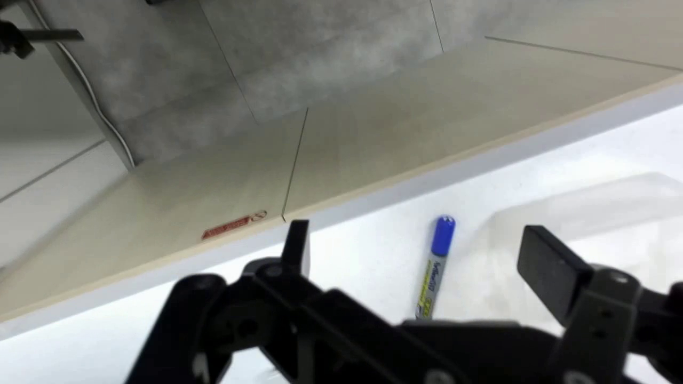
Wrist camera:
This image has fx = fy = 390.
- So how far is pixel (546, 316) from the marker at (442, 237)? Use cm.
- approximately 17.9 cm
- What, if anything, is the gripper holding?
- It is holding nothing.
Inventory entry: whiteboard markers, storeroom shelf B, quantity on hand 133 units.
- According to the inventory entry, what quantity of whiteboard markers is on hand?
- 133 units
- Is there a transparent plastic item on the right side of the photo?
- Yes, a transparent plastic item is visible on the right side.
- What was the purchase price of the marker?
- The photo cannot show that.
